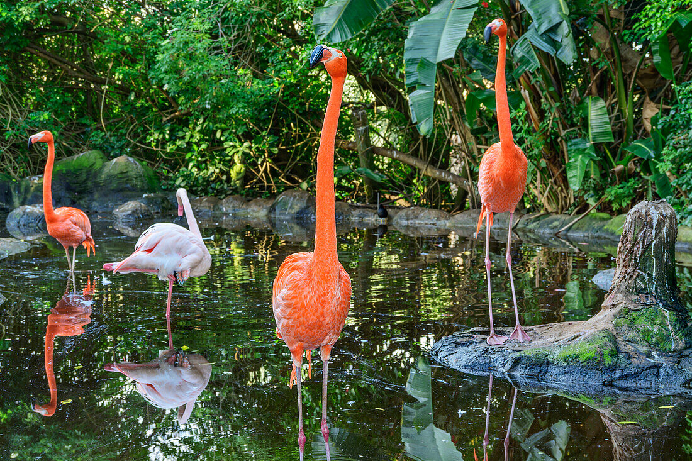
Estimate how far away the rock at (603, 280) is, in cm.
647.3
